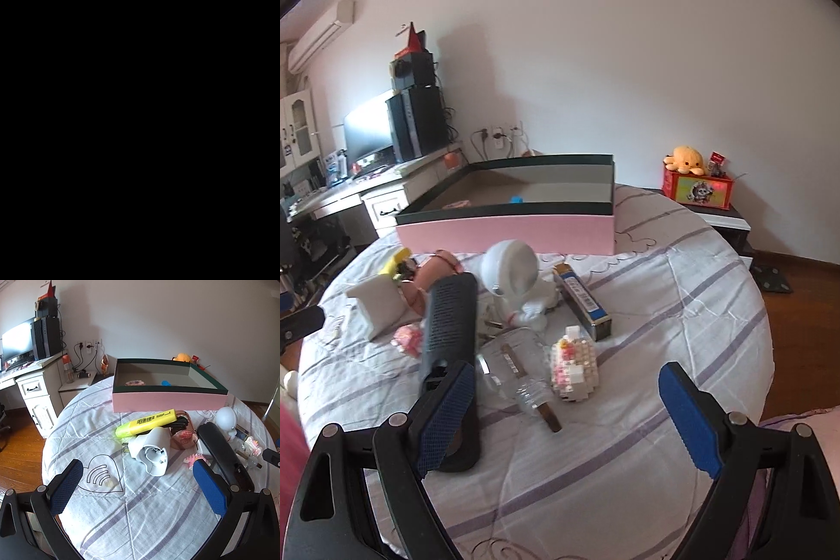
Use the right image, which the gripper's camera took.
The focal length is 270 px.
Please report the distance between the lens and the black remote seen at (449, 318). Roughly is fine. Reply in plain English. Answer: The distance between the lens and the black remote seen at (449, 318) is 7 inches.
Order the point at (648, 146) and the point at (573, 282) by distance to the camera: which is closest? Reply in plain English. Answer: Of the point at (648, 146) and the point at (573, 282), the camera is closer to the point at (573, 282).
Tell me: the point at (561, 407) or the point at (628, 95), which is nearer the camera? Reply in plain English. Answer: Of the point at (561, 407) and the point at (628, 95), nearest the camera position is the point at (561, 407).
Please tell me the depth of the point at (713, 139) as seen from the camera. Roughly is fine. Reply in plain English. Answer: The point at (713, 139) has a depth from the camera of 42 inches.
